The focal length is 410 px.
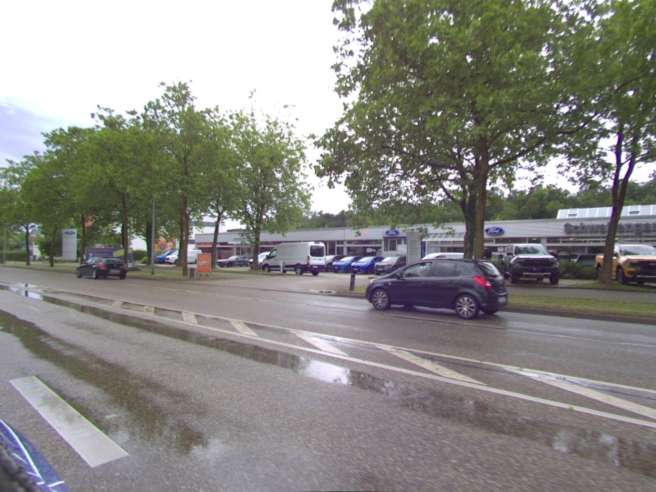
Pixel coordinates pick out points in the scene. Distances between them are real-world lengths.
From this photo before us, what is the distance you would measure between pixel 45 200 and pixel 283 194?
20.6 metres

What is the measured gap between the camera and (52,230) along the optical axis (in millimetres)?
52788

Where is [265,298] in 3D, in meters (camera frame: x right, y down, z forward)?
(-2.29, 1.85, 15.09)

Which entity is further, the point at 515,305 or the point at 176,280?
the point at 176,280

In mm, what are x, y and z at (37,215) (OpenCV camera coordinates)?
(-27783, -2818, 40568)

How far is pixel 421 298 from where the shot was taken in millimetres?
10479

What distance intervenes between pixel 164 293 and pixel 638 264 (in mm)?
18755

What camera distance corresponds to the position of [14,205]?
46069 mm

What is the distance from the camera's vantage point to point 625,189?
52.1 feet

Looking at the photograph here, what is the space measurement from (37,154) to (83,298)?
4088cm

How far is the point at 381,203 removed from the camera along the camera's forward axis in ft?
67.0

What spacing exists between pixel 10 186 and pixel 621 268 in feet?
201

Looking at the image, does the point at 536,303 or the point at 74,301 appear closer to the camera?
the point at 536,303

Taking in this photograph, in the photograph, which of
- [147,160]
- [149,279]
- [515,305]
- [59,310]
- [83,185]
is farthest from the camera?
[83,185]

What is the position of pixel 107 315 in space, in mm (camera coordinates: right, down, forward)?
(-5273, 1605, 10079)

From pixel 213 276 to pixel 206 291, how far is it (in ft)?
30.6

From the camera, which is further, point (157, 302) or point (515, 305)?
point (157, 302)

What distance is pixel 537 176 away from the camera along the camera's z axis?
2027 centimetres

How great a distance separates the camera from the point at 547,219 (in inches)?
1200

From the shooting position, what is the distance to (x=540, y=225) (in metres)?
30.7

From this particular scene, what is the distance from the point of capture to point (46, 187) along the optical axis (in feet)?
119

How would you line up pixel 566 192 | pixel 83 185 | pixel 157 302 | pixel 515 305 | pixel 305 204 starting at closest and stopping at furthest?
1. pixel 515 305
2. pixel 157 302
3. pixel 566 192
4. pixel 305 204
5. pixel 83 185

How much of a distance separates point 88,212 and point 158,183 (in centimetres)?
1795
